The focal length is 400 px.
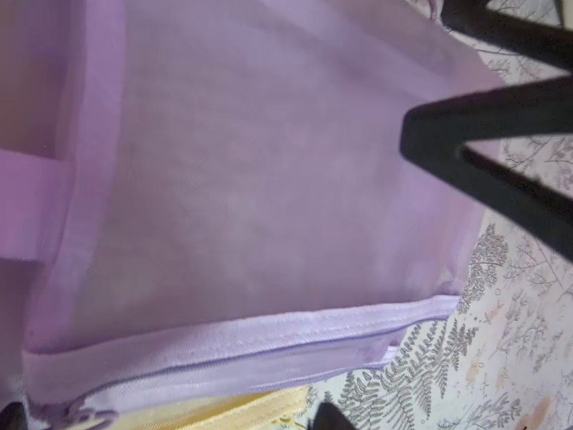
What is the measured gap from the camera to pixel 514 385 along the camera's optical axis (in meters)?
0.42

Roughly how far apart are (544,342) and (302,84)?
389 mm

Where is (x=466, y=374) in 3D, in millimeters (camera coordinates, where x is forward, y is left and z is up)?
(352, -124, -108)

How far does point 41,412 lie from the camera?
3.93 inches

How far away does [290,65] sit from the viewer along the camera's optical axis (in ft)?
0.48

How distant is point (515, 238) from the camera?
1.127 ft

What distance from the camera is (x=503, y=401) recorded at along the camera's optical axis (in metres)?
0.42

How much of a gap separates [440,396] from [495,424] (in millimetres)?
120

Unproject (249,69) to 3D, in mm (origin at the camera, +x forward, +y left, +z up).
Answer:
(130, 13, 44)

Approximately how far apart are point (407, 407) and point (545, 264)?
0.561 feet

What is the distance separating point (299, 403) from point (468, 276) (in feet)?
0.50

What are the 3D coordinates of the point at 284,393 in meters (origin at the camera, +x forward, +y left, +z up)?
(0.200, 0.003, -0.078)

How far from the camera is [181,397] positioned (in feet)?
0.43

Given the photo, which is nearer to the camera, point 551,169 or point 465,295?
point 465,295

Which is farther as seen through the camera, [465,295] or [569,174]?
[569,174]

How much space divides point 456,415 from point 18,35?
378 mm

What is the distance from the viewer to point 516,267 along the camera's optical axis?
0.36 metres

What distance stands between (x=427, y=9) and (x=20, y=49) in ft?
0.60

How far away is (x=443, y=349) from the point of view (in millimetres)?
316

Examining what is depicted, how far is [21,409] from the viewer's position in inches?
3.16
